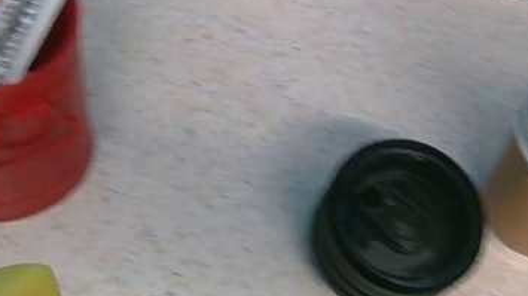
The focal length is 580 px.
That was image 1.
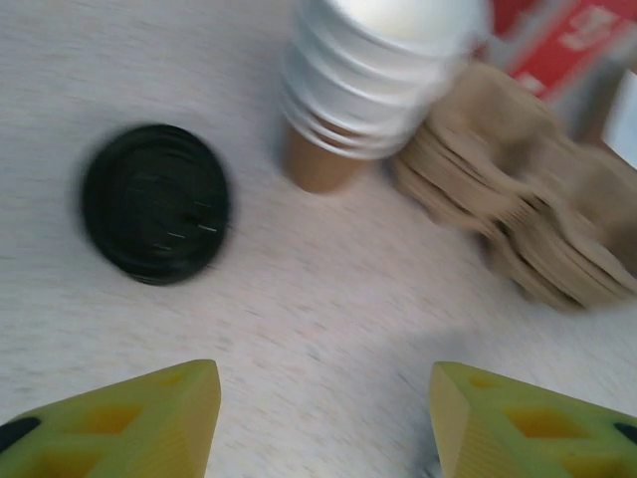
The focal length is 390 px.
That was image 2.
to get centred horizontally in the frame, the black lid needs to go right.
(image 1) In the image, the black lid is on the right.
